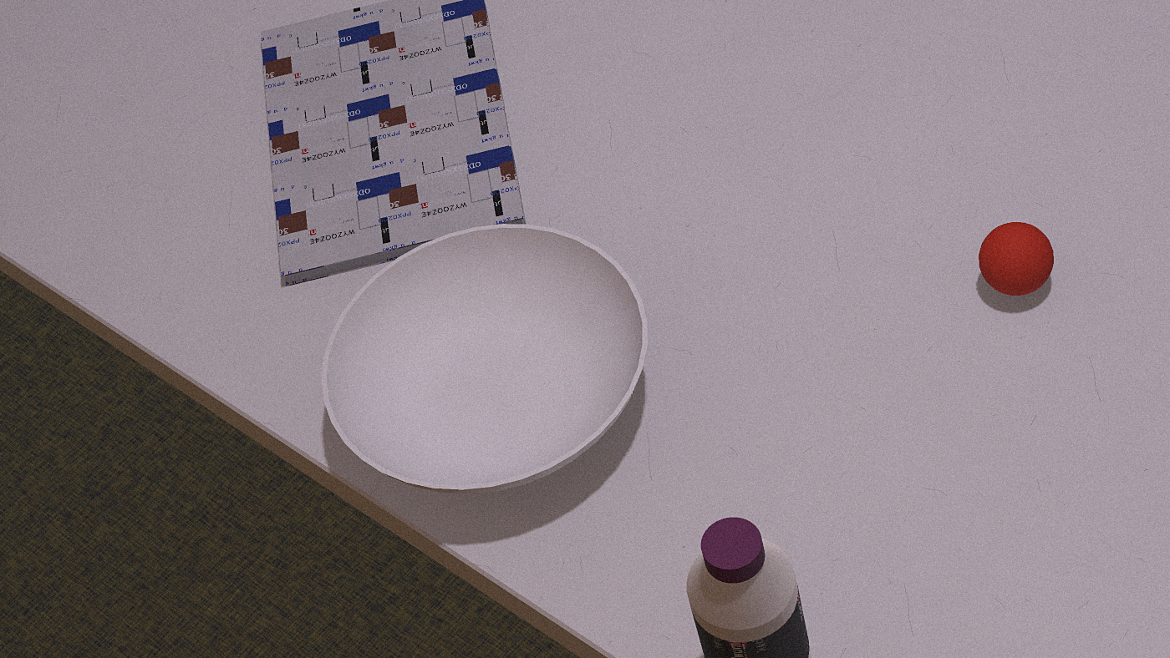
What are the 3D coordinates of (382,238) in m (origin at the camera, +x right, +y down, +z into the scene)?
(-0.128, -0.057, 1.378)

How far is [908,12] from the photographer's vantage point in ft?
4.70

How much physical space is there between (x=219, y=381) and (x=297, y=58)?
267 mm

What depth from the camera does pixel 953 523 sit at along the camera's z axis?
1185mm

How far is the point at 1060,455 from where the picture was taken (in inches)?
47.23

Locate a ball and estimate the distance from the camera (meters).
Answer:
[1016,258], 1.241 meters

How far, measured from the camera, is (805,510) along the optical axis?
1.21m

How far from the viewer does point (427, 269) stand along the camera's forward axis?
4.342 feet

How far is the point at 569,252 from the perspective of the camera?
130.7 cm

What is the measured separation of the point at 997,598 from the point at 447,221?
43.3 centimetres

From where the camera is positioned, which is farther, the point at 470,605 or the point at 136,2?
the point at 470,605

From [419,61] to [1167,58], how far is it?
0.49m

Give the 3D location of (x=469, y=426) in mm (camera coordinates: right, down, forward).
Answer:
(-68, 57, 1281)

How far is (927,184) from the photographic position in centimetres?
133.8

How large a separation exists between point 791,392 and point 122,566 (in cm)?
108.9

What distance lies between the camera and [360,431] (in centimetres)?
126.4

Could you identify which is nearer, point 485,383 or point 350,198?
point 485,383

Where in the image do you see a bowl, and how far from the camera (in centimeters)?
[485, 358], 131.1 centimeters

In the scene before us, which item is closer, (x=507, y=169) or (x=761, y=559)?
(x=761, y=559)
